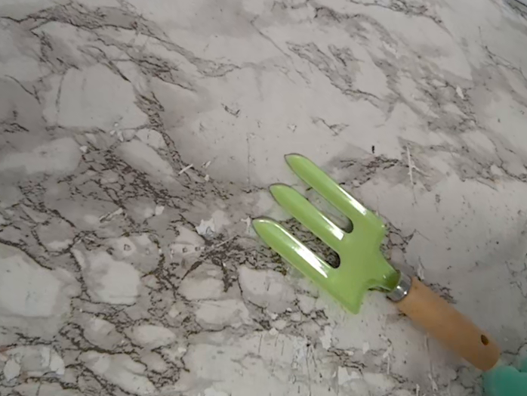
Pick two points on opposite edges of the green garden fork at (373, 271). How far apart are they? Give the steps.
Actual size ≈ 18.9 cm
Opposite edges: (270, 187), (491, 367)
Apparent size = √((491 − 270)² + (367 − 187)²) = 285 px
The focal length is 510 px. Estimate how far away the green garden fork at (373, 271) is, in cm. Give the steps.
Depth = focal length × actual size / apparent size = 510 × 18.9 / 285 = 33.8 cm
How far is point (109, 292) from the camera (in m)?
0.265
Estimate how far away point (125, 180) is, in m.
0.289
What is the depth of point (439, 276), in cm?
38.2
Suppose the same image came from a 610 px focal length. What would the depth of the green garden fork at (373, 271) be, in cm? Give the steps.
Depth = focal length × actual size / apparent size = 610 × 18.9 / 285 = 40.5 cm
